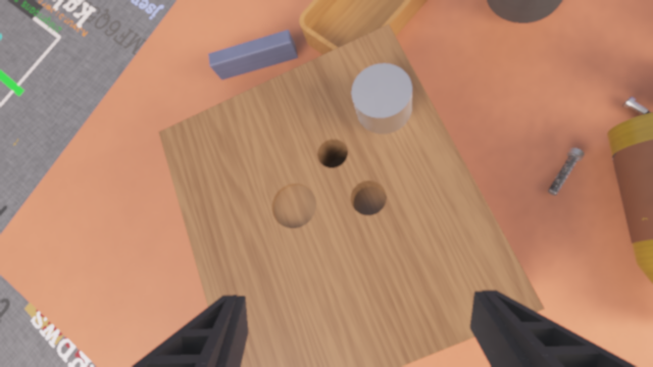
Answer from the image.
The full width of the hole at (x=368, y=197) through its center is 0.8 in.
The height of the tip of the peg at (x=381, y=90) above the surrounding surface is 0.9 in.
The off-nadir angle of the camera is 19°.
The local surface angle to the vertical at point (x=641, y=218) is 18°.
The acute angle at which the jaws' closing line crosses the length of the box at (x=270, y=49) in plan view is 10°.
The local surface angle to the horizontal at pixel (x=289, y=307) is 0°.
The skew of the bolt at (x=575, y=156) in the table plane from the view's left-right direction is 55°.
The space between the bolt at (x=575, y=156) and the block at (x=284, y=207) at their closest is 2.1 in.
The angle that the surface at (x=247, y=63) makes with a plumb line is 0°.
